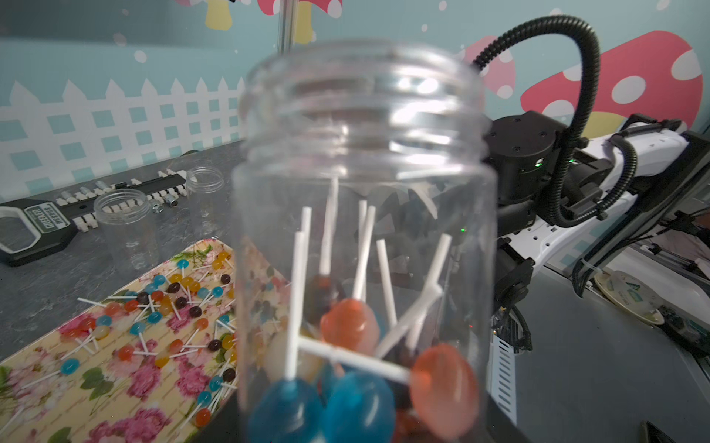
(1) how far left or right do the fingers have to go to be in line with the flowered tray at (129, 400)
1: 241 millimeters left
2: 241 millimeters right
Solution: 1: 241 millimeters left
(2) Distance of the flowered tray from the lens?
1: 123 millimeters
2: 260 millimeters
Solution: 2: 260 millimeters
